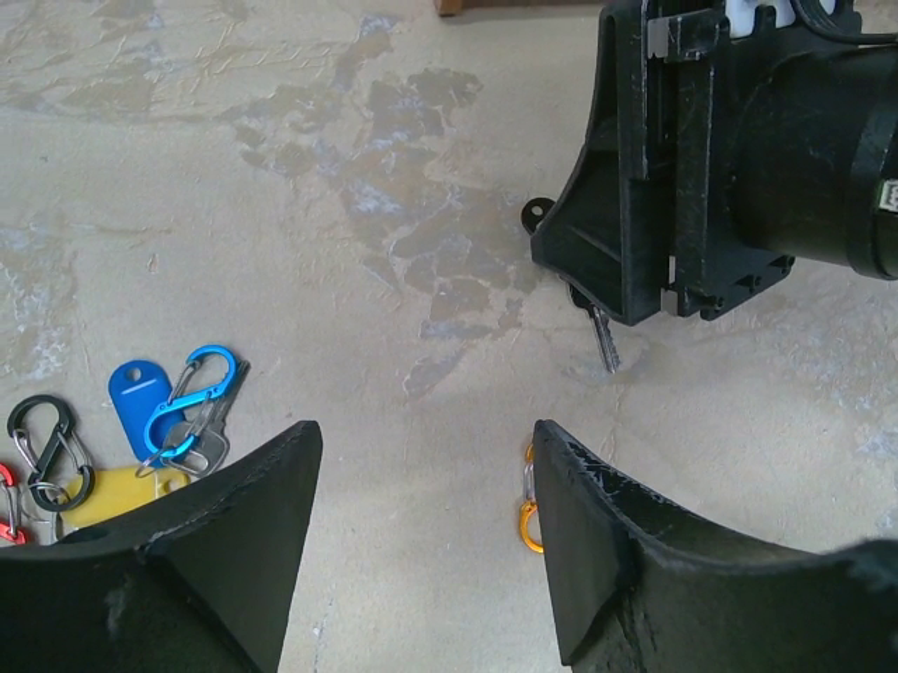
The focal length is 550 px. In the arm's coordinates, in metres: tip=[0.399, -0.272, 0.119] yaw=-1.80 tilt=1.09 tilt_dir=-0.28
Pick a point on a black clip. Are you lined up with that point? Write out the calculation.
Black clip: at (42, 443)
Going straight down, the gripper lands at: (413, 452)
Gap right in the picture ≈ -0.154 m
Gap up in the picture ≈ 0.002 m
Picture right, in the arm's axes = (cos(yaw), sin(yaw)) = (cos(-1.80), sin(-1.80)) = (-0.227, -0.974)
Picture up, in the arm's axes = (-sin(yaw), cos(yaw)) = (0.974, -0.227)
Move = gap right × picture right + gap up × picture up = -0.154 × (-0.227, -0.974) + 0.002 × (0.974, -0.227) = (0.037, 0.150) m
Target = tip + move = (0.399, -0.272) + (0.037, 0.150) = (0.436, -0.122) m
Length of the move = √(0.037² + 0.150²) = 0.154 m
Lined up (within 0.02 m)? 0.154 ≥ 0.02, so no
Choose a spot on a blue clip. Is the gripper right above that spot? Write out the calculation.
Blue clip: at (188, 398)
Going straight down, the gripper lands at: (413, 452)
Gap right in the picture ≈ -0.095 m
Gap up in the picture ≈ 0.021 m
Picture right, in the arm's axes = (cos(yaw), sin(yaw)) = (cos(-1.80), sin(-1.80)) = (-0.227, -0.974)
Picture up, in the arm's axes = (-sin(yaw), cos(yaw)) = (0.974, -0.227)
Move = gap right × picture right + gap up × picture up = -0.095 × (-0.227, -0.974) + 0.021 × (0.974, -0.227) = (0.042, 0.088) m
Target = tip + move = (0.399, -0.272) + (0.042, 0.088) = (0.441, -0.184) m
Length of the move = √(0.042² + 0.088²) = 0.098 m
Lined up (within 0.02 m)? 0.098 ≥ 0.02, so no
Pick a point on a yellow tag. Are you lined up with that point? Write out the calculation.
Yellow tag: at (111, 491)
Going straight down, the gripper lands at: (413, 452)
Gap right in the picture ≈ -0.124 m
Gap up in the picture ≈ -0.017 m
Picture right, in the arm's axes = (cos(yaw), sin(yaw)) = (cos(-1.80), sin(-1.80)) = (-0.227, -0.974)
Picture up, in the arm's axes = (-sin(yaw), cos(yaw)) = (0.974, -0.227)
Move = gap right × picture right + gap up × picture up = -0.124 × (-0.227, -0.974) + (-0.017) × (0.974, -0.227) = (0.012, 0.125) m
Target = tip + move = (0.399, -0.272) + (0.012, 0.125) = (0.411, -0.147) m
Length of the move = √(0.012² + 0.125²) = 0.126 m
Lined up (within 0.02 m)? 0.126 ≥ 0.02, so no
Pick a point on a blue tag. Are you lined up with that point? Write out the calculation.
Blue tag: at (138, 398)
Going straight down, the gripper lands at: (413, 452)
Gap right in the picture ≈ -0.118 m
Gap up in the picture ≈ 0.021 m
Picture right, in the arm's axes = (cos(yaw), sin(yaw)) = (cos(-1.80), sin(-1.80)) = (-0.227, -0.974)
Picture up, in the arm's axes = (-sin(yaw), cos(yaw)) = (0.974, -0.227)
Move = gap right × picture right + gap up × picture up = -0.118 × (-0.227, -0.974) + 0.021 × (0.974, -0.227) = (0.047, 0.110) m
Target = tip + move = (0.399, -0.272) + (0.047, 0.110) = (0.446, -0.162) m
Length of the move = √(0.047² + 0.110²) = 0.120 m
Lined up (within 0.02 m)? 0.120 ≥ 0.02, so no
